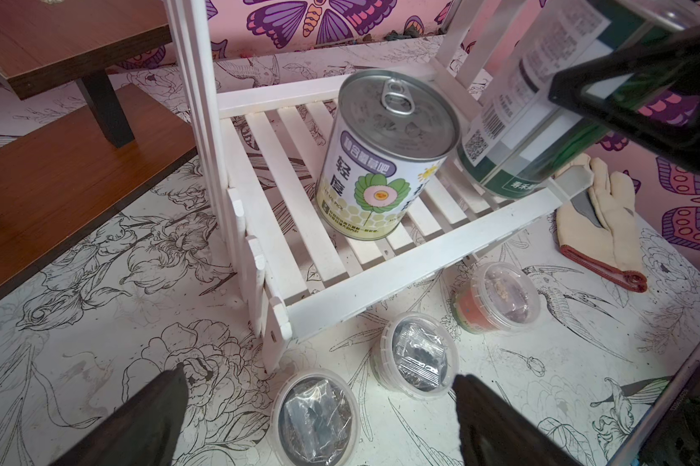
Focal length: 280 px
camera-to-green-striped can at (x=540, y=91) distance: 176 mm
the green-striped can at (x=540, y=91) lateral displacement from the gripper axis: Right by 138 mm
left or right from the gripper to the pale-labelled can at (x=383, y=157): Right
